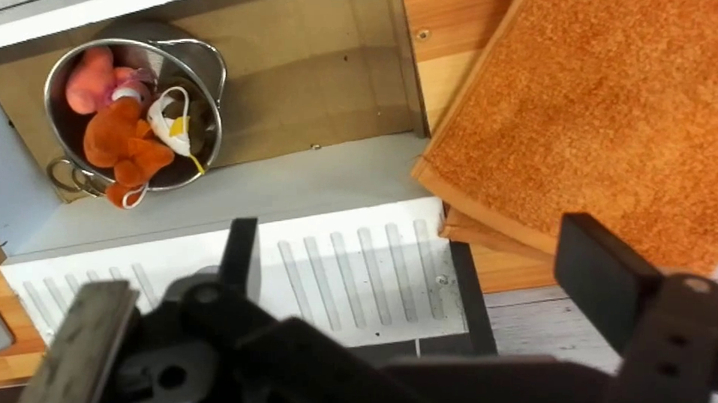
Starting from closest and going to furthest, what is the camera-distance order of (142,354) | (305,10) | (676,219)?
(142,354) → (676,219) → (305,10)

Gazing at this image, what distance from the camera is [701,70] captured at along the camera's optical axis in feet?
0.942

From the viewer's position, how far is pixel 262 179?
16.68 inches

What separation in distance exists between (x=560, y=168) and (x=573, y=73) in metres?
0.054

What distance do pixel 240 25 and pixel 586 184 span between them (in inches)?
9.81

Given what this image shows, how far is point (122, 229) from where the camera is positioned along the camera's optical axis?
40.4cm

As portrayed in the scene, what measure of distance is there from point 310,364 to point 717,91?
0.290 meters

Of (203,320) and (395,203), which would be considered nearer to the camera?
(203,320)

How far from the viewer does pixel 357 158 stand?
1.373ft

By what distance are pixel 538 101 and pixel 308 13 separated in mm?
170

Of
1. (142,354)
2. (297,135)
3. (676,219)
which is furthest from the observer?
(297,135)

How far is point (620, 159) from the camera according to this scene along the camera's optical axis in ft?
1.033

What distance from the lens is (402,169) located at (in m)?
0.387

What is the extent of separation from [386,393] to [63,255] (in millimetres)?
378

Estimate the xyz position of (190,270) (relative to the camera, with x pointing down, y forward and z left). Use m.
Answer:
(0.049, 0.384, 0.120)

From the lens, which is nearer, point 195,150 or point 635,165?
point 635,165

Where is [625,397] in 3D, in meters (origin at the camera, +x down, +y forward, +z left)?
(0.027, 0.079, -0.036)

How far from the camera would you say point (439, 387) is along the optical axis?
0.290ft

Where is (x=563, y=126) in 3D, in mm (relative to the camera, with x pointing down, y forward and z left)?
(-41, 307, -111)

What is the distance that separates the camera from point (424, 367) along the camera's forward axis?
9.3 cm

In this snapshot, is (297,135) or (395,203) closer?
(395,203)

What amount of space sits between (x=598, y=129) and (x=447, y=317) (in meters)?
0.166

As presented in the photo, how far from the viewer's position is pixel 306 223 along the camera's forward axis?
1.195 feet
